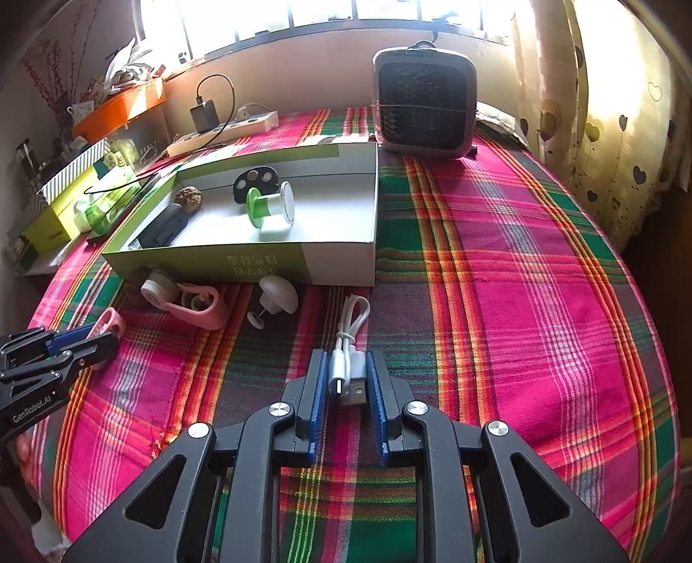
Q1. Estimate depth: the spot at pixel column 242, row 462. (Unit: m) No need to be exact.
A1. 0.05 m

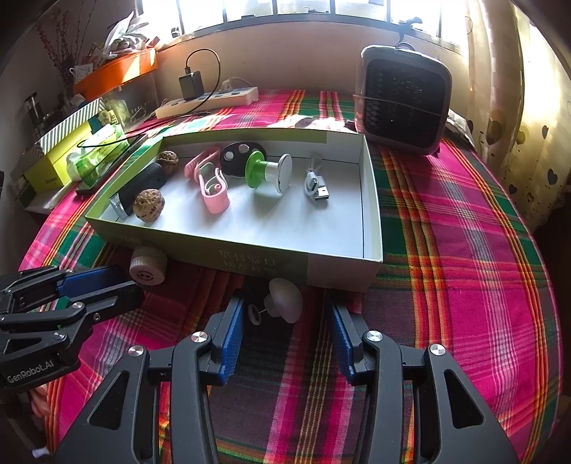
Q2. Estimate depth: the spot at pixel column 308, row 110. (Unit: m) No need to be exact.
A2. 0.34 m

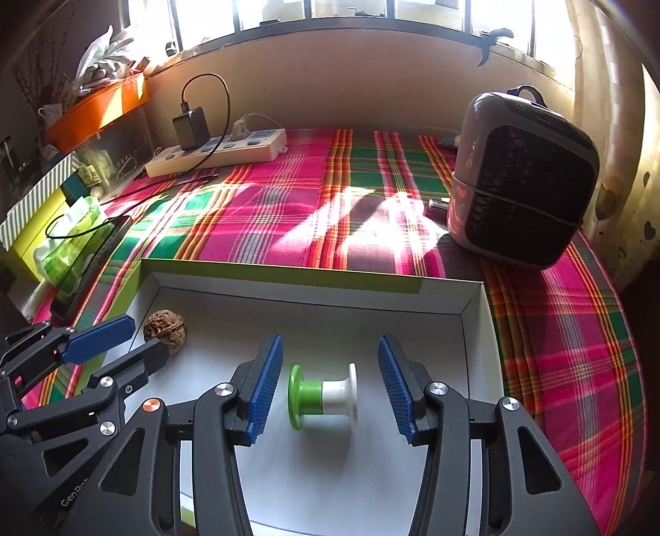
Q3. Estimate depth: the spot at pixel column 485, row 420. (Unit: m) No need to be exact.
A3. 0.06 m

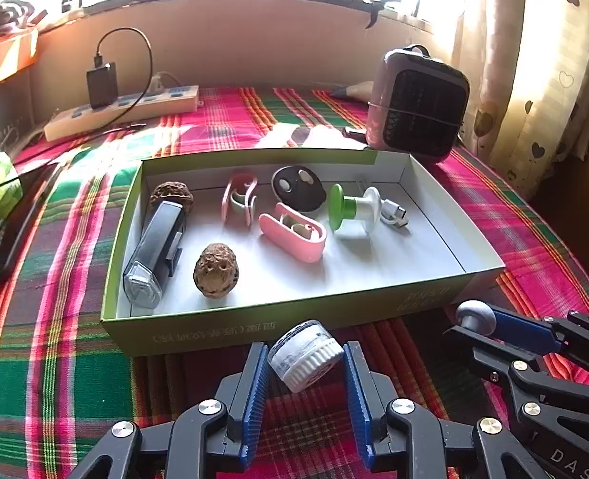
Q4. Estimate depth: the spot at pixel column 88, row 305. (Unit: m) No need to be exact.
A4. 0.14 m

